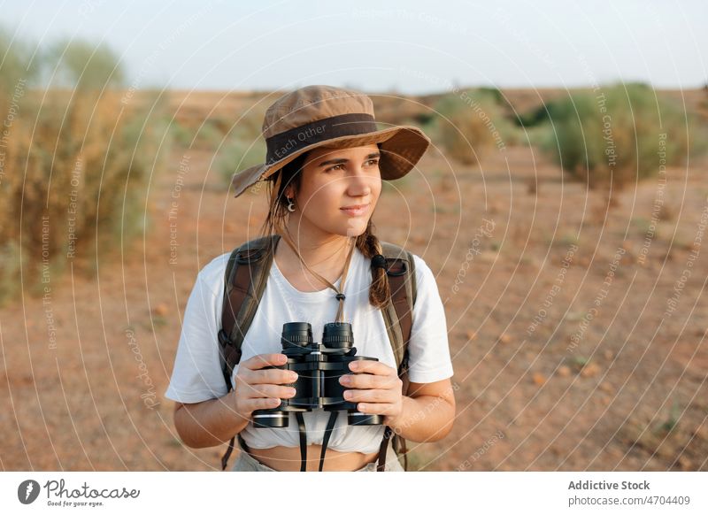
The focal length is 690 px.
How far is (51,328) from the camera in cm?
735

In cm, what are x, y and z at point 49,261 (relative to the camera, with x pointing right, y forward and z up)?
(-361, 812, -5)

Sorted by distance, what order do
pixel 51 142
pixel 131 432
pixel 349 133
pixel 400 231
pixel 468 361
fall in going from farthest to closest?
pixel 400 231, pixel 51 142, pixel 468 361, pixel 131 432, pixel 349 133

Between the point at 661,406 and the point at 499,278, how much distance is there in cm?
313

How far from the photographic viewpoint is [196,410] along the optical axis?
7.80 ft

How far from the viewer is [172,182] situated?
1292 cm

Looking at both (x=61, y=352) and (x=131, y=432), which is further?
(x=61, y=352)

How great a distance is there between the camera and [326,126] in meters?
2.23

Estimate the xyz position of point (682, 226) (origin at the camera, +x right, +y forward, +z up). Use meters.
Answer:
(4.81, 10.04, 0.46)

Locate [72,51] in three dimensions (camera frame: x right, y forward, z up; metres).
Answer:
(-3.65, 8.88, 2.66)

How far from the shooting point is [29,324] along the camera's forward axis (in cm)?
746

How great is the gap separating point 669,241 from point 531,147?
8.23m

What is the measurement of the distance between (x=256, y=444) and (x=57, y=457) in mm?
3492

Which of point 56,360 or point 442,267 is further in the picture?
point 442,267

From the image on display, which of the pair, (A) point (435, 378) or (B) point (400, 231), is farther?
(B) point (400, 231)

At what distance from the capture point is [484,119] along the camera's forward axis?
16.6m

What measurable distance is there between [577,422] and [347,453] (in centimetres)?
374

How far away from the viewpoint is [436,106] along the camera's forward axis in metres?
18.8

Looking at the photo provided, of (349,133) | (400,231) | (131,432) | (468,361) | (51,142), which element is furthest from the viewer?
(400,231)

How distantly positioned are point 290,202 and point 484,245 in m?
7.45

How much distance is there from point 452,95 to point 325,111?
17096mm

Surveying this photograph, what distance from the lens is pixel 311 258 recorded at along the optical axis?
2.43 meters

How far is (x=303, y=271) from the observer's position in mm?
2420
